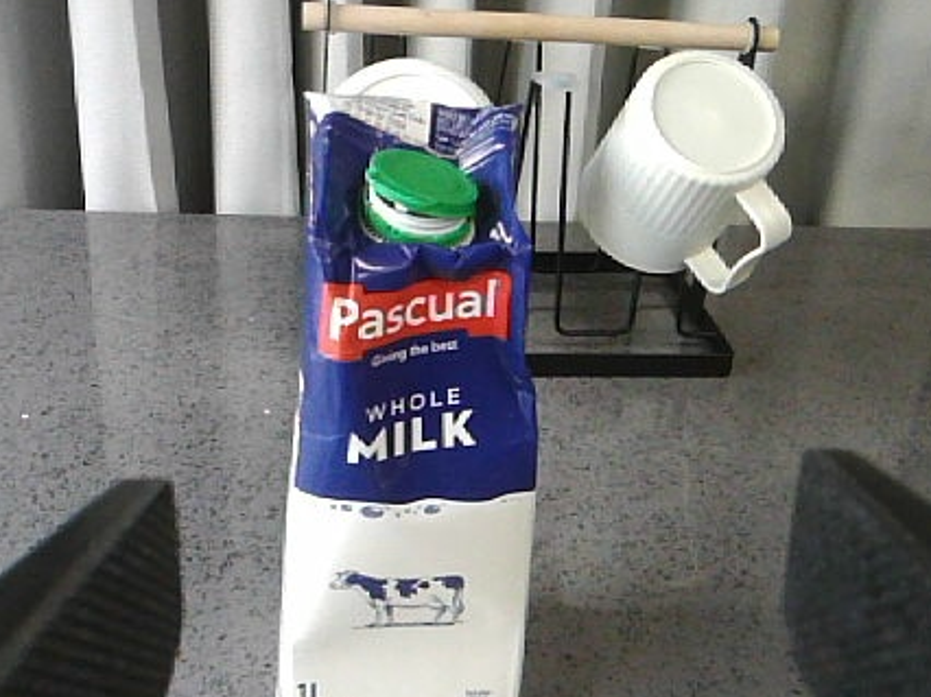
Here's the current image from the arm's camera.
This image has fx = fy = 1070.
how wide would u say the cup at [689, 149] is
[A] 58 mm [B] 98 mm [C] 35 mm
B

What depth would a depth sensor at the camera report for the cup at [689, 149]?
[A] 234 mm [B] 498 mm [C] 110 mm
B

